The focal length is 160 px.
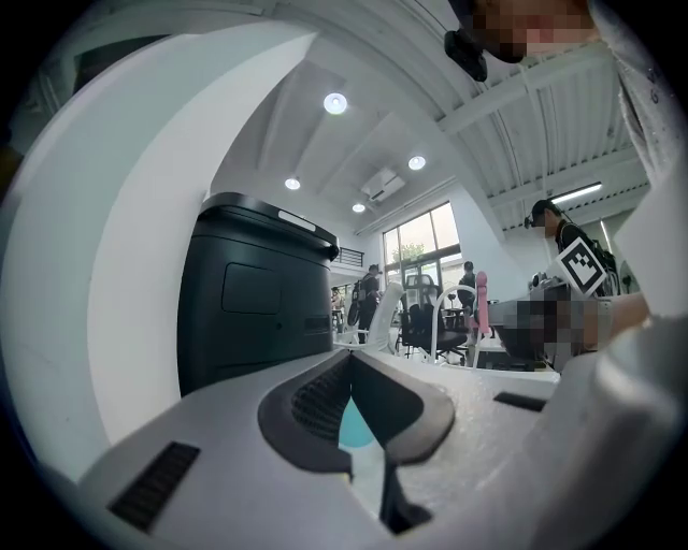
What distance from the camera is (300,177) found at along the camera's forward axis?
494.5 centimetres

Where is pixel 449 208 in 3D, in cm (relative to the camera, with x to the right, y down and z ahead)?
(339.9, -210.0, 457.2)

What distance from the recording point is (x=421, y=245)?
5.34 metres

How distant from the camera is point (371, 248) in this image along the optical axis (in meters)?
7.05

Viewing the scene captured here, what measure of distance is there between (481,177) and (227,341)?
3183mm

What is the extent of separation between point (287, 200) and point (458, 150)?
5325mm

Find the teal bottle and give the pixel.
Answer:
(354, 427)

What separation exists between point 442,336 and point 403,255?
16.186ft

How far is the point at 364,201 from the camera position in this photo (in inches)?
234.90

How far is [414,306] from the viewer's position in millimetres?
1693

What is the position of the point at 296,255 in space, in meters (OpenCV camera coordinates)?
(-0.159, -0.057, 0.503)

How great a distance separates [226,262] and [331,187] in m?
5.86

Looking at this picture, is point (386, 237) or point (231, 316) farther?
point (386, 237)

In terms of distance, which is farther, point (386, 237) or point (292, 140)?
point (386, 237)

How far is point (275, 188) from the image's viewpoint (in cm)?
496.9

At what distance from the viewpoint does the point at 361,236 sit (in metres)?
7.40

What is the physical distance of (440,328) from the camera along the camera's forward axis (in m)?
1.53

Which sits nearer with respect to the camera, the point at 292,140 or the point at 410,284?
the point at 410,284
